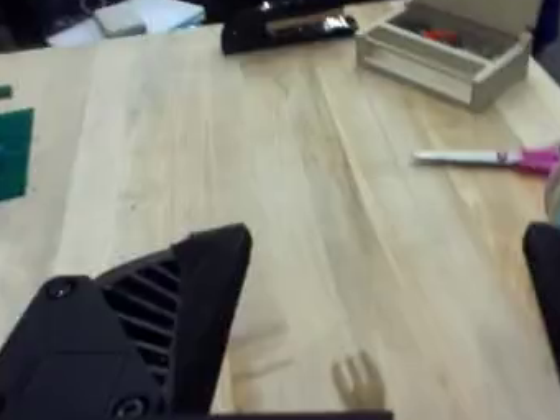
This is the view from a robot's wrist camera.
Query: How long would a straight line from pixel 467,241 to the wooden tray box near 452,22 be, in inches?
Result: 14.1 in
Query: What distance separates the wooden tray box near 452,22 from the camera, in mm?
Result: 736 mm
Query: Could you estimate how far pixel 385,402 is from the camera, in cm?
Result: 41.1 cm
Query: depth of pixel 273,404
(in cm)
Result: 42.7 cm
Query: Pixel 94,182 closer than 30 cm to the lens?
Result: No
